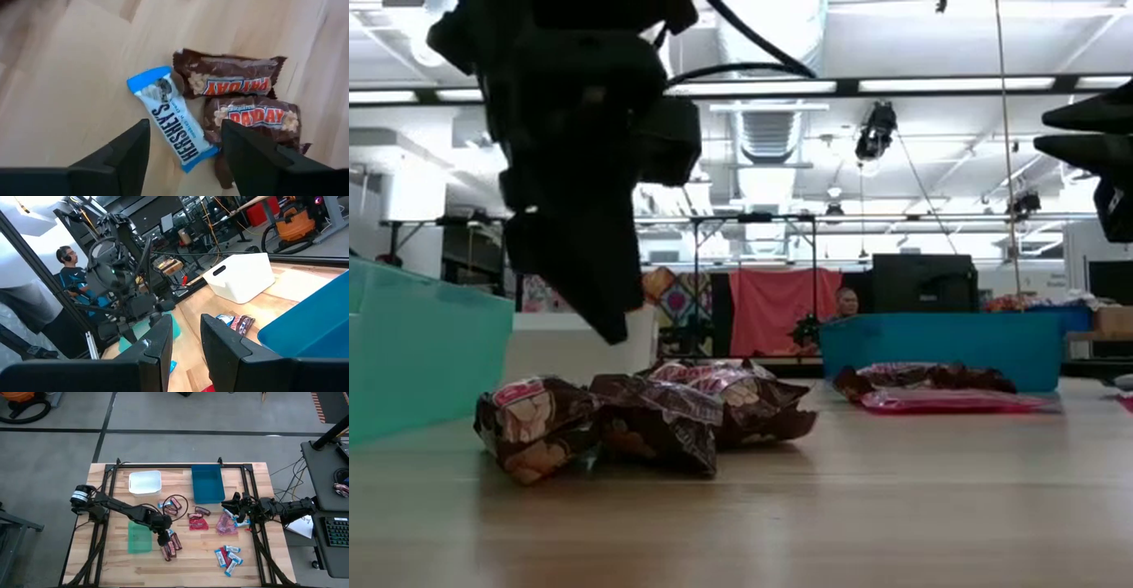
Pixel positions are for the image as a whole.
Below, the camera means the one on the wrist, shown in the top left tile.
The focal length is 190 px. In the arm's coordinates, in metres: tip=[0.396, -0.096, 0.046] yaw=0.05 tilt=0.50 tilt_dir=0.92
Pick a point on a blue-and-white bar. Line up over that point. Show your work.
Blue-and-white bar: at (176, 124)
Where the gripper would land: (168, 120)
Gap right in the picture ≈ 0.007 m
Gap up in the picture ≈ -0.003 m
Picture right, in the arm's axes = (cos(yaw), sin(yaw)) = (cos(0.05), sin(0.05)) = (0.999, 0.050)
Picture up, in the arm's axes = (-sin(yaw), cos(yaw)) = (-0.050, 0.999)
Move = gap right × picture right + gap up × picture up = 0.007 × (0.999, 0.050) + (-0.003) × (-0.050, 0.999) = (0.007, -0.003) m
Target = tip + move = (0.396, -0.096) + (0.007, -0.003) = (0.403, -0.099) m
Length of the move = √(0.007² + (-0.003)²) = 0.008 m
Lined up to begin with (within 0.02 m)? 0.008 < 0.02, so yes
